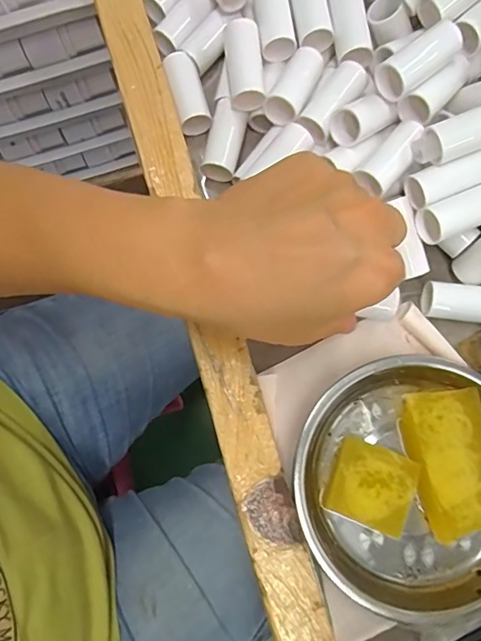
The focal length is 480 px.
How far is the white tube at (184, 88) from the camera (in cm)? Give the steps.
Edge pixels: (175, 51), (200, 134)
True size ≈ 5.4 cm
Apparent size = √((200 − 175)² + (134 − 51)²) = 87 px
Depth = focal length × true size ÷ apparent size = 480 × 5.4 ÷ 87 = 29.8 cm
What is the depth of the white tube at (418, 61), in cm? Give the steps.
Edge pixels: (378, 91), (460, 30)
True size ≈ 5.6 cm
Apparent size = √((460 − 378)² + (91 − 30)²) = 102 px
Depth = focal length × true size ÷ apparent size = 480 × 5.6 ÷ 102 = 26.4 cm
